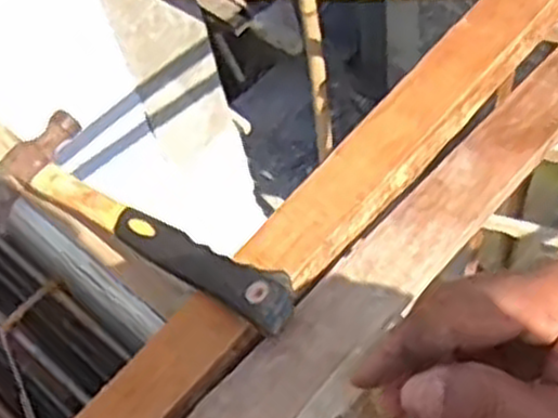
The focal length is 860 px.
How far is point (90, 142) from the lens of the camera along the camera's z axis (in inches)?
110.29

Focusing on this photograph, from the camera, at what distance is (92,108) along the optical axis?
8.779 ft

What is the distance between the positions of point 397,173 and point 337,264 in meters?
0.094

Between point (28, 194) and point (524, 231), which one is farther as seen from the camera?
point (524, 231)

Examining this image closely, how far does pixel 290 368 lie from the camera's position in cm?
62.8

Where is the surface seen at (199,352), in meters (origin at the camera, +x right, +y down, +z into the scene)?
(-0.057, 0.105, 0.645)

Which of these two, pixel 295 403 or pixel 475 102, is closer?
pixel 295 403

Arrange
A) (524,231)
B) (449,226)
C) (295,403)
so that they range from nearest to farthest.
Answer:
(295,403)
(449,226)
(524,231)

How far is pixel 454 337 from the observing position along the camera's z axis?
0.299m

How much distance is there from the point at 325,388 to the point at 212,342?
0.297ft

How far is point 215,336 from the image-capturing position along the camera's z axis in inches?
25.49

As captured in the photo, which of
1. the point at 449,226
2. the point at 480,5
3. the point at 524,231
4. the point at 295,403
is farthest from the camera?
the point at 524,231

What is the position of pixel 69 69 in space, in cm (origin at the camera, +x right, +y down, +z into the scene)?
(-60.6, -40.6, 255.7)

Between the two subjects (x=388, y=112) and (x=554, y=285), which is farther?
(x=388, y=112)

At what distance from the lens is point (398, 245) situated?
2.212 feet

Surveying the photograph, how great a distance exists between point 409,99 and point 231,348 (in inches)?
9.71

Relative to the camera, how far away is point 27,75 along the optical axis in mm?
2477

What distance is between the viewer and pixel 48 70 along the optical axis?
8.240 ft

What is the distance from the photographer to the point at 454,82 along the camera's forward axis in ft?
2.325

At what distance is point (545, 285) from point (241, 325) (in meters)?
0.378

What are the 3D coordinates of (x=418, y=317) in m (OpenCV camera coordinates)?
(0.049, 0.038, 0.302)

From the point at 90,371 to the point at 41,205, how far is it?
0.629ft

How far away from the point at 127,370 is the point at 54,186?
192 mm
